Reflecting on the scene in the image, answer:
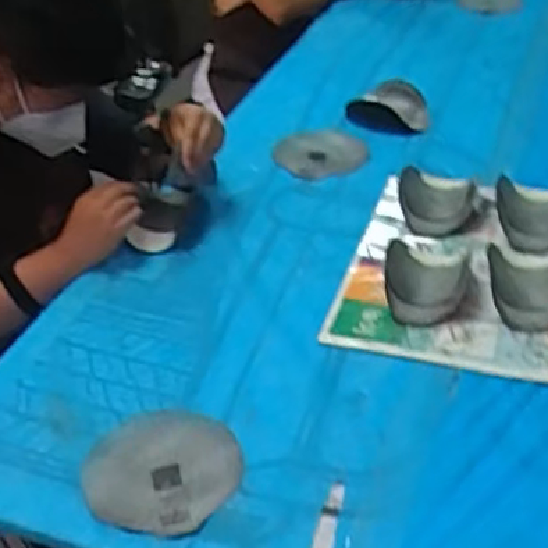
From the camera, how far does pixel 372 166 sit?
133.6 centimetres

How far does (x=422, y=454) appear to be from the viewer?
2.670 ft

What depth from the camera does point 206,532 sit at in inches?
29.83

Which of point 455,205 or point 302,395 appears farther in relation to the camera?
point 455,205

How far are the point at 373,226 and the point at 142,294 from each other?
1.130ft

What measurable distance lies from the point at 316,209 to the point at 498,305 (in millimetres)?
339

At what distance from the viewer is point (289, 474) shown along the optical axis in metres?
0.80

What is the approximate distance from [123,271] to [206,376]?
9.29 inches

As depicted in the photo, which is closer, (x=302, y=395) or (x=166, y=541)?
(x=166, y=541)

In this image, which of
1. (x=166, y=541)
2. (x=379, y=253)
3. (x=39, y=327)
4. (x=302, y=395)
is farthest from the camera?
(x=379, y=253)

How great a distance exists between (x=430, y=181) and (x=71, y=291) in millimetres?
560

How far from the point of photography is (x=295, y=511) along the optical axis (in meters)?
0.77

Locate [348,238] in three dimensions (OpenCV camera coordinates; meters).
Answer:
(0.106, -0.050, 1.167)

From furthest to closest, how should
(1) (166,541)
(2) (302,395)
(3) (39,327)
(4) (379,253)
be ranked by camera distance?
(4) (379,253), (3) (39,327), (2) (302,395), (1) (166,541)

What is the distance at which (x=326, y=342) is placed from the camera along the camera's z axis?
0.97 m

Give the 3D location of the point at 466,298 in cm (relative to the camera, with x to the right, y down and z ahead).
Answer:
(24.1, 3.0, 102.0)

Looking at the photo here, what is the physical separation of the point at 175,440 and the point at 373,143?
756 millimetres

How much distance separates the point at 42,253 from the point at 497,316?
59.4cm

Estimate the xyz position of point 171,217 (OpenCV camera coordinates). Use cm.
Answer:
(-14.4, -7.9, 116.5)

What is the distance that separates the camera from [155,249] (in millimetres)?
1134

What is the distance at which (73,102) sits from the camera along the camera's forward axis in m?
1.15

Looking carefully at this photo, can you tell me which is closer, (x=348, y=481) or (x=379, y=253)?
(x=348, y=481)

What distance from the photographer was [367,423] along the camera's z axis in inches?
33.65
